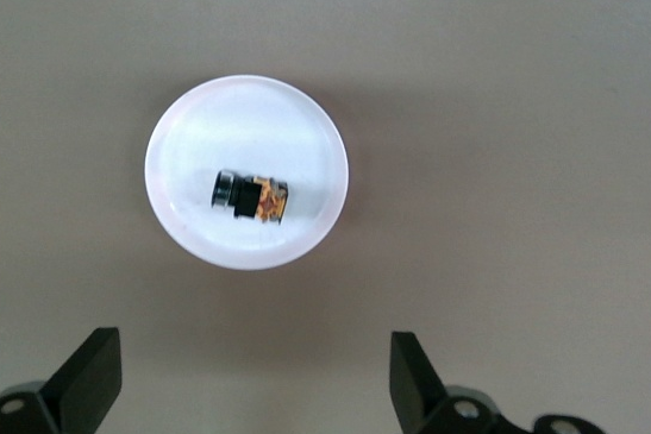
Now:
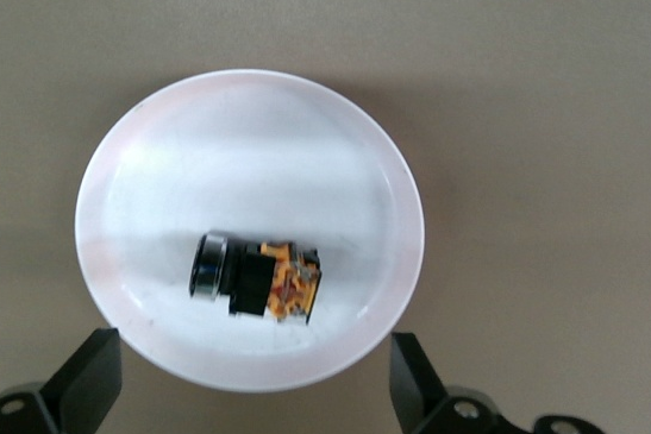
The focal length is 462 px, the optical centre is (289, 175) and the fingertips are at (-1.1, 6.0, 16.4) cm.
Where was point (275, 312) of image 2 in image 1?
[261, 216]
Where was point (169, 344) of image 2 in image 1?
[196, 240]
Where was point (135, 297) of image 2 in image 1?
[176, 210]
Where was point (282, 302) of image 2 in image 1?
[265, 211]
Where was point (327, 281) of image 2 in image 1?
[293, 201]
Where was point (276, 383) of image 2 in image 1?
[260, 262]
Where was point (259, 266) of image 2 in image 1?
[252, 188]
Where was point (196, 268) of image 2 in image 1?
[216, 189]
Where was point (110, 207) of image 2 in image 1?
[163, 154]
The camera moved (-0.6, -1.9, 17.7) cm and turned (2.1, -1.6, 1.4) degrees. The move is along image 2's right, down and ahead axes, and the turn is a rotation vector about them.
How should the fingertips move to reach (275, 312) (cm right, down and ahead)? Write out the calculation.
Same point in image 1: (261, 216)
Lens distortion: small
Without the rotation = (261, 216) rotated by (-2.1, 1.6, -1.4) degrees = (275, 234)
Disparity in y = 234 - 312 = -78 px
Pixels from centre = 234 - 175 = 59 px
Depth = (focal length * move down - pixels from centre * move ahead) / disparity = (462 * (-1.9) - 59 * 17.7) / (-78) = (-877.8 - 1044.3) / (-78) = -1922.1 / (-78) = 24.6 cm
Right of the camera = (x - centre x) * depth / focal length = (275 - 289) * 24.6 / 462 = -0.7 cm
Down from the camera = (y - centre y) * depth / focal length = (312 - 175) * 24.6 / 462 = 7.3 cm
Offset = (right, down, depth) - fingertips = (-0.7, 7.3, 24.6) - (-1.1, 6.0, 16.4) = (0.4, 1.3, 8.2) cm
If I closed now, would that point be between the fingertips? no
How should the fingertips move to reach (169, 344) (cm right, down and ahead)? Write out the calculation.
Same point in image 1: (196, 240)
Lens distortion: small
Without the rotation = (196, 240) rotated by (-2.1, 1.6, -1.4) degrees = (211, 259)
Disparity in y = 259 - 344 = -85 px
Pixels from centre = 259 - 175 = 84 px
Depth = (focal length * move down - pixels from centre * move ahead) / disparity = (462 * (-1.9) - 84 * 17.7) / (-85) = (-877.8 - 1486.8) / (-85) = -2364.6 / (-85) = 27.8 cm
Right of the camera = (x - centre x) * depth / focal length = (169 - 289) * 27.8 / 462 = -7.2 cm
Down from the camera = (y - centre y) * depth / focal length = (344 - 175) * 27.8 / 462 = 10.2 cm
Offset = (right, down, depth) - fingertips = (-7.2, 10.2, 27.8) - (-1.1, 6.0, 16.4) = (-6.1, 4.2, 11.4) cm
If I closed now, would that point be between the fingertips? no
